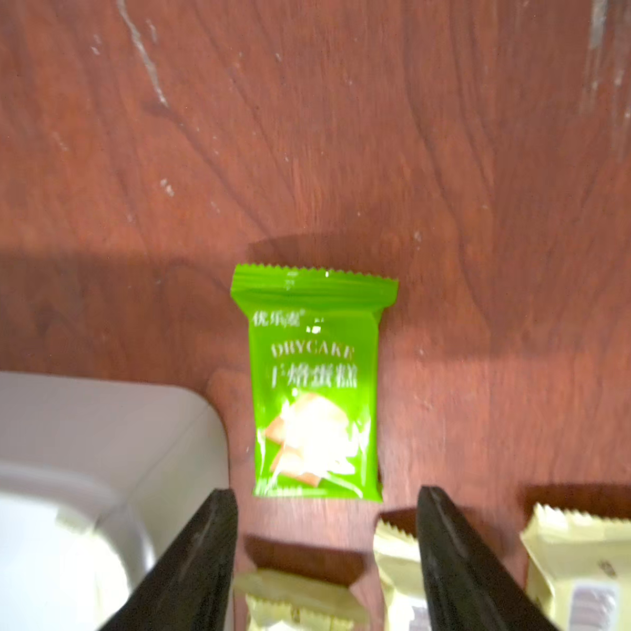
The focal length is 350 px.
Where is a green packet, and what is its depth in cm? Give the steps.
Position in the image: (314, 382)
Edge pixels: (298, 497), (315, 269)
Span in the image = √((315 − 298)² + (497 − 269)²) = 229 px
Real span ≈ 7.6 cm
Distance from the camera = focal length × real span / span in the image = 350 × 7.6 / 229 = 11.6 cm
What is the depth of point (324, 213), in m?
0.121
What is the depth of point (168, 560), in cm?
7.0
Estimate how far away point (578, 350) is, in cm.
12.0
